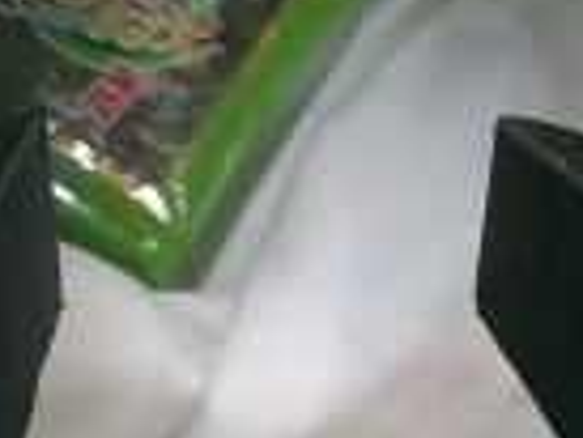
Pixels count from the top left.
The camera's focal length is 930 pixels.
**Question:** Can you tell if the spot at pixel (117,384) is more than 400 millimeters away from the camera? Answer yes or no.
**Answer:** no

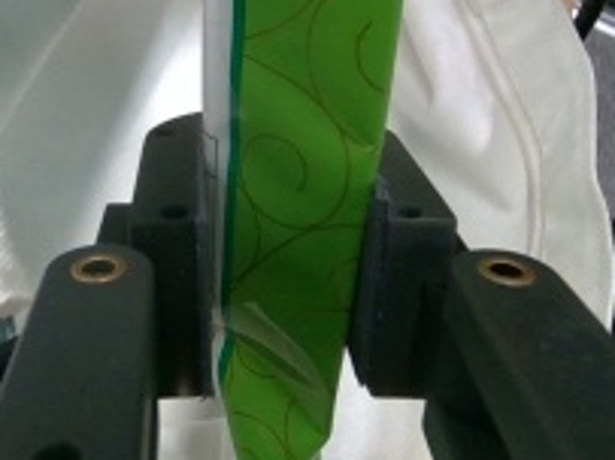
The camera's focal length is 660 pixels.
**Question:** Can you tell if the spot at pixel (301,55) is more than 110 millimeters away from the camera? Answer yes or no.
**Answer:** no

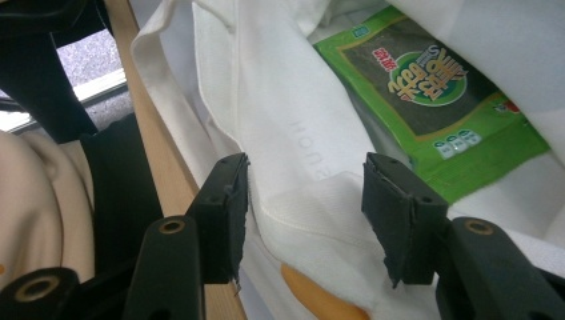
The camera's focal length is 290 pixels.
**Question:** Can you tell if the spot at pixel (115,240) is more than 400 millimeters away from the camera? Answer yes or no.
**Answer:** no

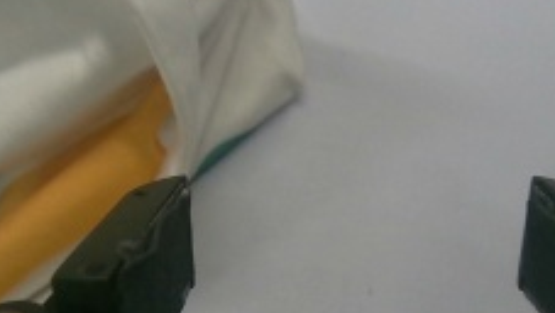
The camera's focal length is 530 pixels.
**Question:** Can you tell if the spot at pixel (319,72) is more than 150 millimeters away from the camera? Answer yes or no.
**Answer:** yes

